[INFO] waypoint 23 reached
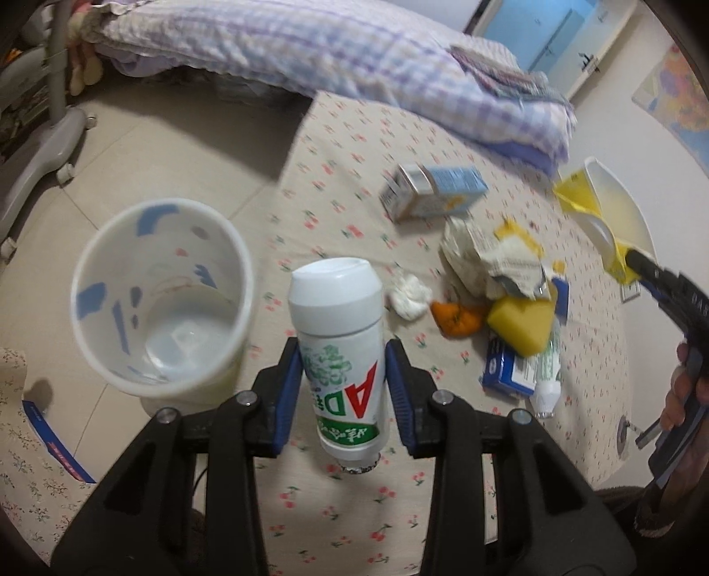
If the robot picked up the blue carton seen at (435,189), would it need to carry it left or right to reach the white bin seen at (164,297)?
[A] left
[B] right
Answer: A
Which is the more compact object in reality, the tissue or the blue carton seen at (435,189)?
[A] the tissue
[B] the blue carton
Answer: A
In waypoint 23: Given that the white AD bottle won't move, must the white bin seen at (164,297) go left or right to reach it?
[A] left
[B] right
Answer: B
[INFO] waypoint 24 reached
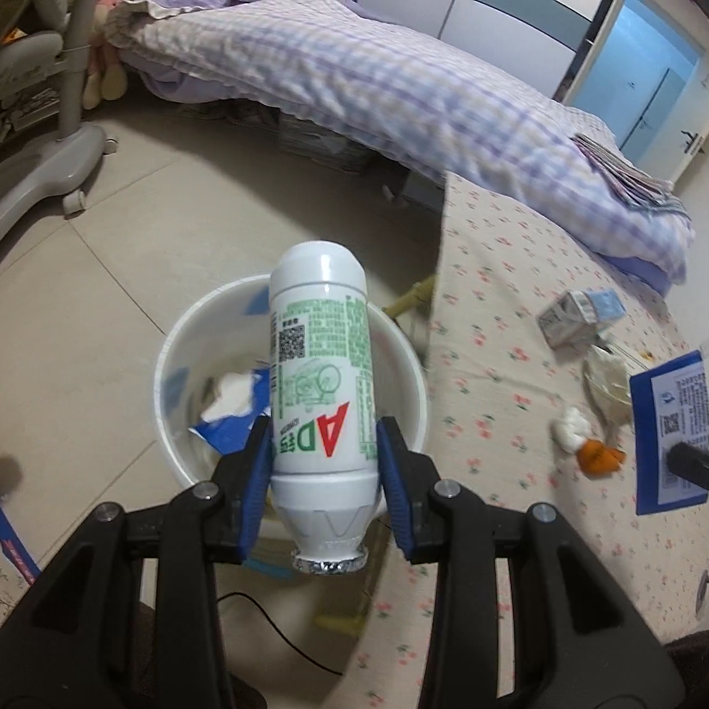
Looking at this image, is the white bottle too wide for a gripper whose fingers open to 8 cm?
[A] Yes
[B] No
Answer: B
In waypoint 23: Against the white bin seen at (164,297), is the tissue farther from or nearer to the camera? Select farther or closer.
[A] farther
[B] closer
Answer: B
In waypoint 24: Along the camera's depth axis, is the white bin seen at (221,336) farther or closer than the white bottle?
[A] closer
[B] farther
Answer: B
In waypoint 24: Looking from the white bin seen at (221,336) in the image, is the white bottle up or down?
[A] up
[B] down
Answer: B
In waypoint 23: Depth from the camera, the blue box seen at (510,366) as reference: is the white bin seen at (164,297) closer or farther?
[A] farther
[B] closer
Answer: A
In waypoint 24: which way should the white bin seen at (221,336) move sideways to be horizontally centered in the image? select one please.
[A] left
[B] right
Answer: B
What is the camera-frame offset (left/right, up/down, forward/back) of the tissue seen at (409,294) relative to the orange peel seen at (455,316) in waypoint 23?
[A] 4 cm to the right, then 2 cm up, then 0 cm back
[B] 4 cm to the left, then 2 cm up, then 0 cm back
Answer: B
